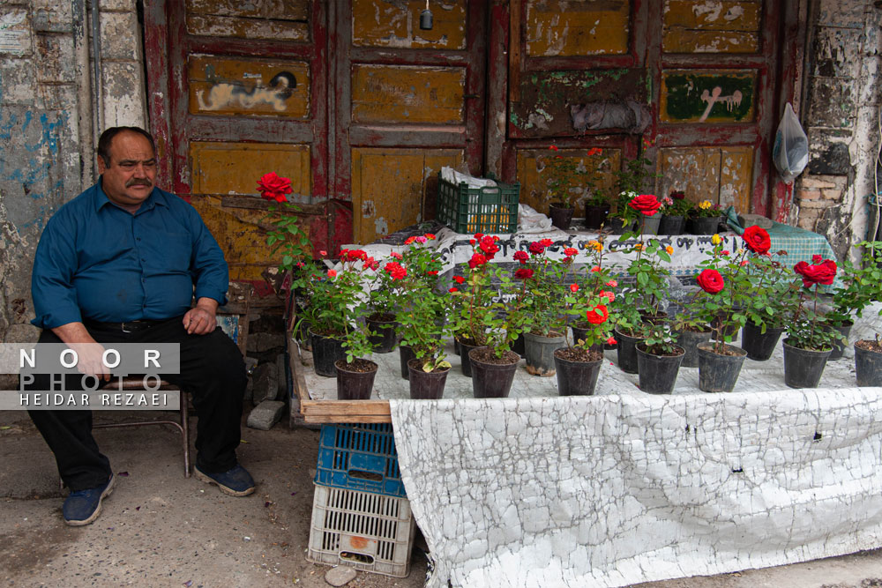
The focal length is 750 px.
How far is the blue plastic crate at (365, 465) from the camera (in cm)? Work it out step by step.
Edge pixels: (313, 480), (401, 480)
True size ≈ 33.1 cm
Size in the image = 401 − 313 = 88 px
Depth = focal length × true size / size in the image = 750 × 33.1 / 88 = 282.1 cm
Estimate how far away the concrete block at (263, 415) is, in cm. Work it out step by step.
Edge pixels: (248, 415), (281, 415)
True size ≈ 18.6 cm
Size in the image = 281 − 248 = 33 px
Depth = focal length × true size / size in the image = 750 × 18.6 / 33 = 422.7 cm
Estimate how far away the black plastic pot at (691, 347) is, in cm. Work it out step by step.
Edge pixels: (694, 331), (694, 368)
True size ≈ 15.4 cm
Size in the image = 368 − 331 = 37 px
Depth = focal length × true size / size in the image = 750 × 15.4 / 37 = 312.2 cm
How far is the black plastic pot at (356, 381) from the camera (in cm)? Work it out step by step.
Edge pixels: (335, 367), (378, 367)
True size ≈ 15.1 cm
Size in the image = 378 − 335 = 43 px
Depth = focal length × true size / size in the image = 750 × 15.1 / 43 = 263.4 cm
